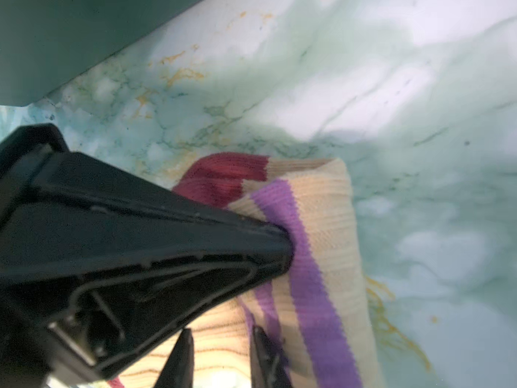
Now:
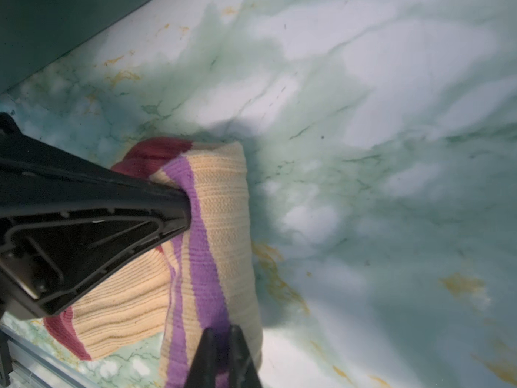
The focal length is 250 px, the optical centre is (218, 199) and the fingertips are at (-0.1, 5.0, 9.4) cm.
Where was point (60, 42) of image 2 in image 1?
[113, 40]
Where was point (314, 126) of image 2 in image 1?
[454, 129]
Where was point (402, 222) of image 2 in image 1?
out of view
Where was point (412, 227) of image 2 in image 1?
out of view
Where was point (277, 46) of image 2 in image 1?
[400, 29]
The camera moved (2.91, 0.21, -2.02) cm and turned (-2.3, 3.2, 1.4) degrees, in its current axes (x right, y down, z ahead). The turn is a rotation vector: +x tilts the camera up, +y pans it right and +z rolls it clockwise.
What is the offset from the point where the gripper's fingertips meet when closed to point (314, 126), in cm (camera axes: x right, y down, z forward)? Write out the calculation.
Same point in image 1: (454, 129)
Lens distortion: small
Without the rotation = (454, 129) rotated by (2.3, -3.2, -1.4) degrees = (430, 116)
Disparity in x = 430 - 314 = 116 px
Pixels from centre = 430 - 218 = 212 px
Depth = (focal length · move right - pixels from centre · move ahead) / disparity = (250 · 2.91 - 212 · (-2.02)) / 116 = (727.5 - (-428.24)) / 116 = 1155.74 / 116 = 10.0 cm
Right of the camera ≈ 3.8 cm
Down from the camera ≈ -2.7 cm
Offset = (right, down, depth) - fingertips = (3.8, -2.7, 10.0) - (-0.1, 5.0, 9.4) = (3.9, -7.7, 0.6) cm
Would closing now pinch that exact spot? no
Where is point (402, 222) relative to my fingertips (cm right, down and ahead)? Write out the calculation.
Same point in image 1: out of view, so can't triangulate
Estimated depth ≈ 8.9 cm
Right of the camera = (x - centre x) · depth / focal length = (402 - 218) · 8.9 / 250 = 6.6 cm
Down from the camera = (y - centre y) · depth / focal length = (222 - 199) · 8.9 / 250 = 0.8 cm
Offset = (right, down, depth) - fingertips = (6.6, 0.8, 8.9) - (-0.1, 5.0, 9.4) = (6.7, -4.2, -0.5) cm
Would closing now pinch that exact spot? no
